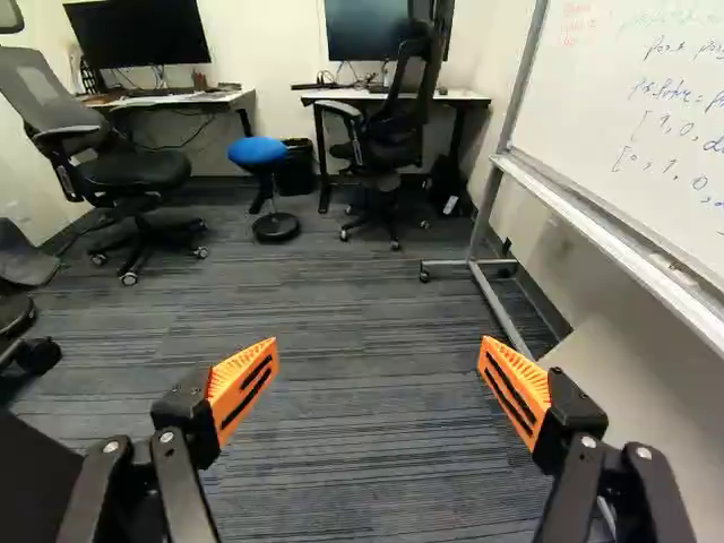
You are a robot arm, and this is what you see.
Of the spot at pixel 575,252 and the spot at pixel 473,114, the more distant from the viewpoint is the spot at pixel 473,114.
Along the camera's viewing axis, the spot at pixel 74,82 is 1.81 metres out.
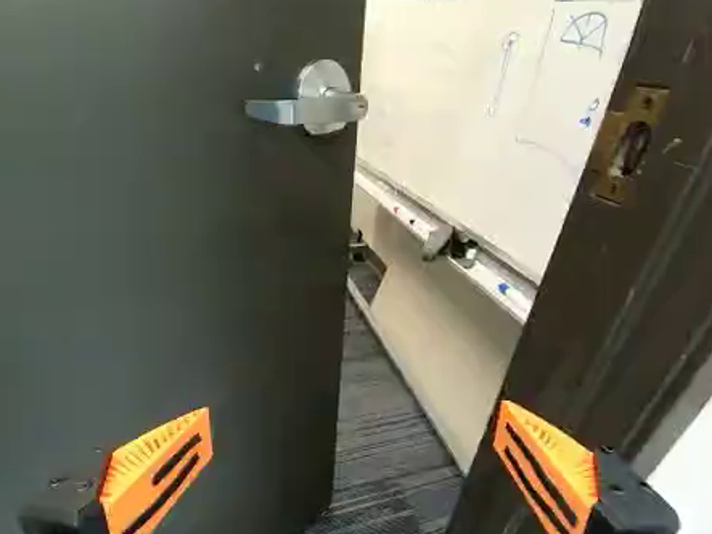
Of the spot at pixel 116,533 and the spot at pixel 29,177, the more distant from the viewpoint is the spot at pixel 29,177.
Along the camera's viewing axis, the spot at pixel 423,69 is 1.15 metres out.
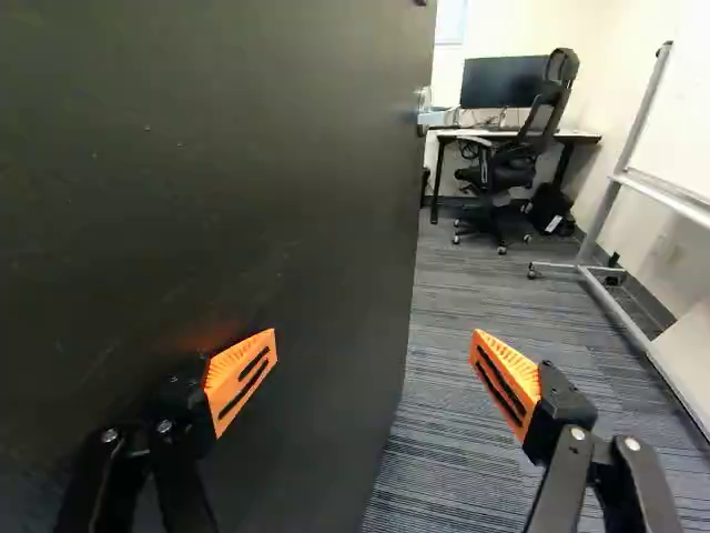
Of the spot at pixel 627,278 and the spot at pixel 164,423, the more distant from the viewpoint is the spot at pixel 627,278.
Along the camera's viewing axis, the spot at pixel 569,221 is 2.22 metres out.
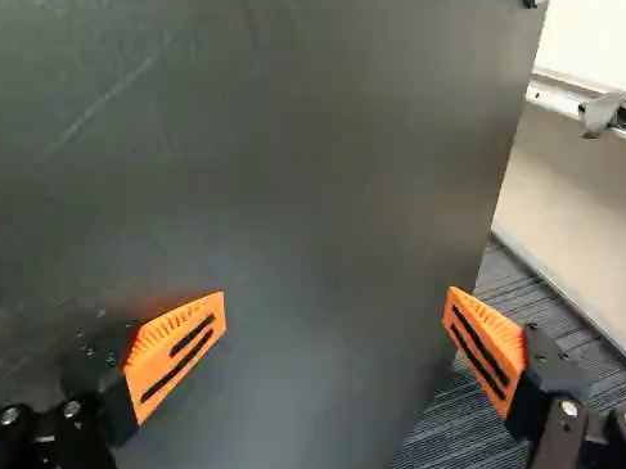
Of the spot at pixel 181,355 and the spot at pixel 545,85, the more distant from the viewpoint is the spot at pixel 545,85.
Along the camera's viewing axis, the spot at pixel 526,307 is 1.07 metres out.
